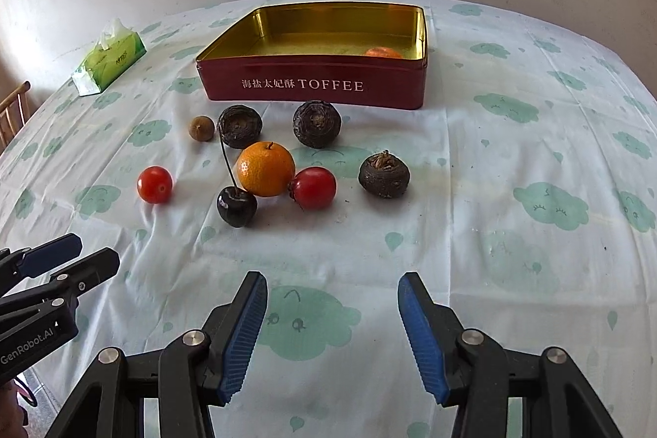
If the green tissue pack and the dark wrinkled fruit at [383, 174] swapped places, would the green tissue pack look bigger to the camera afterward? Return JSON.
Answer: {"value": "yes"}
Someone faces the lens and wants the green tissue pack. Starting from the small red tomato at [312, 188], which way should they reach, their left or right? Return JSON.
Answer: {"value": "right"}
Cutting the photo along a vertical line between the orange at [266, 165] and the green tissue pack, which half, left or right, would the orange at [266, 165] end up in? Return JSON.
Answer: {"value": "right"}
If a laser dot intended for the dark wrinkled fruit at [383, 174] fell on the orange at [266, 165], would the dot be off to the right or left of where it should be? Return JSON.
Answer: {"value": "left"}
